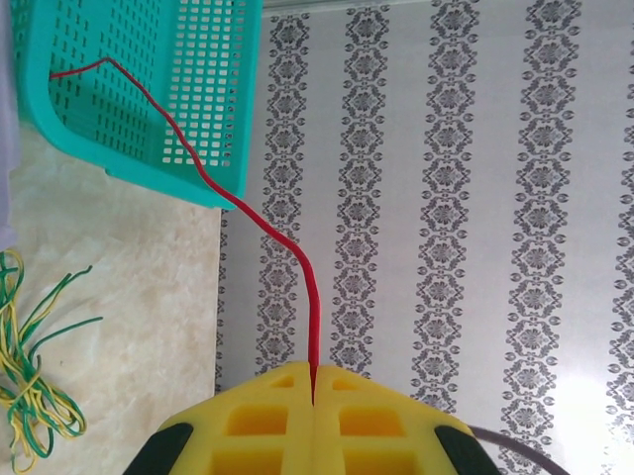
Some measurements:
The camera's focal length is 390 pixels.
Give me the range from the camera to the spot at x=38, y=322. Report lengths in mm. I'd say 297 mm.
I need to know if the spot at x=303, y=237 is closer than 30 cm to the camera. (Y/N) N.
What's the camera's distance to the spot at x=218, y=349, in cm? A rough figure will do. 70 cm, roughly.
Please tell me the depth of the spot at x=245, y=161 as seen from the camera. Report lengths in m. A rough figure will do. The spot at x=245, y=161 sits about 0.44 m away.
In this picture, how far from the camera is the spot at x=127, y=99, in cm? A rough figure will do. It's 40 cm away.
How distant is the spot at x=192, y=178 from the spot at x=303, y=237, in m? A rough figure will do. 0.27 m or so.
